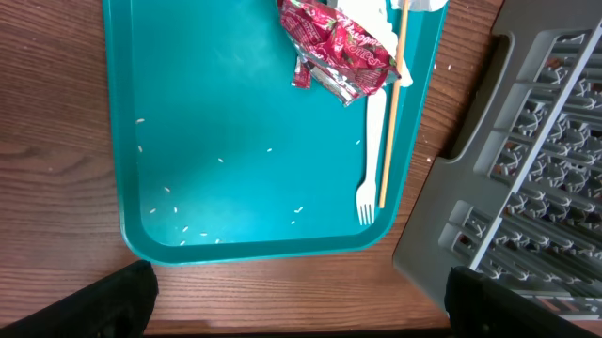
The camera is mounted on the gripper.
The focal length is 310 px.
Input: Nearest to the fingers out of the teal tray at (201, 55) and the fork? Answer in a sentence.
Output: That would be the teal tray.
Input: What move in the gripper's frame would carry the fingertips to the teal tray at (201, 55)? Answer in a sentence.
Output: It's 3.4 inches left, 1.8 inches up and 8.2 inches forward in the gripper's frame.
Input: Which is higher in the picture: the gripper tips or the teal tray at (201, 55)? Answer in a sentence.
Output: The teal tray at (201, 55) is higher in the picture.
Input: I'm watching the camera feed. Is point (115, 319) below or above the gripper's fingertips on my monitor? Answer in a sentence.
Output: Point (115, 319) appears below the gripper's fingertips in the picture.
